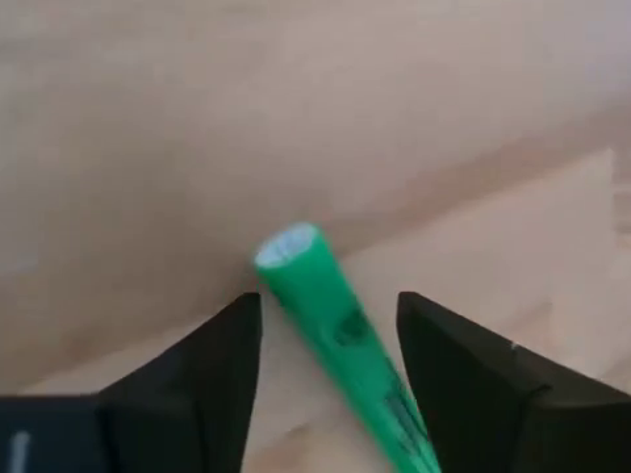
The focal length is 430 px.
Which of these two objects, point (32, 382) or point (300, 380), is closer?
point (32, 382)

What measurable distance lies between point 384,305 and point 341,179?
4.4 centimetres

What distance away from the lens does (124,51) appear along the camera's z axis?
3.58 inches

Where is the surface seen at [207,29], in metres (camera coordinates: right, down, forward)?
(-0.025, -0.048, 0.097)

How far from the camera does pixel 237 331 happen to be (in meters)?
0.08

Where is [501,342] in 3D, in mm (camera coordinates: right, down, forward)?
(33, 19, 78)

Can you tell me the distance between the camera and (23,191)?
0.292 ft

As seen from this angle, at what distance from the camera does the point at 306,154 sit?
0.11m

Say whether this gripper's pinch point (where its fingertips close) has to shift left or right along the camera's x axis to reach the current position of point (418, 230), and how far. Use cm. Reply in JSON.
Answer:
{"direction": "right", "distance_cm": 2.8}

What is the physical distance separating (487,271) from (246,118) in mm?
99

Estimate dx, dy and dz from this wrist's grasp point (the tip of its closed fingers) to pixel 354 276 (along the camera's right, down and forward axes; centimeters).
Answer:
(0.7, -0.8, 1.9)

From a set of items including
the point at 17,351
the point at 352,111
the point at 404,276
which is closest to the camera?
the point at 17,351

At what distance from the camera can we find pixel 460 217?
141 millimetres

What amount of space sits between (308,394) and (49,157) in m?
0.10

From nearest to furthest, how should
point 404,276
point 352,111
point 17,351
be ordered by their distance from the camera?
point 17,351 < point 352,111 < point 404,276

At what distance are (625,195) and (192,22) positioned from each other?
0.562 ft

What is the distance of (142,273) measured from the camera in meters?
0.10

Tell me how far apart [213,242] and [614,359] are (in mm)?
193

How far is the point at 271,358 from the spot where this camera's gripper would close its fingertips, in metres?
0.03

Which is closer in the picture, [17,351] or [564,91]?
[17,351]

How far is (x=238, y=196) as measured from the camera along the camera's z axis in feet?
0.36

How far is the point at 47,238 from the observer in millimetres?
93

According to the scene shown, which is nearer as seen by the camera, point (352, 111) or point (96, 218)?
point (96, 218)

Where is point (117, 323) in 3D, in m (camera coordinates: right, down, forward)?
(-0.050, 0.022, 0.104)

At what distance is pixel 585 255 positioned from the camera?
0.17 metres

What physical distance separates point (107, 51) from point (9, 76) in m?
0.02

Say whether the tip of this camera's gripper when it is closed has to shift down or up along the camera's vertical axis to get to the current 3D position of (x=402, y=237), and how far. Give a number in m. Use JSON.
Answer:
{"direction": "up", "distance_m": 0.020}
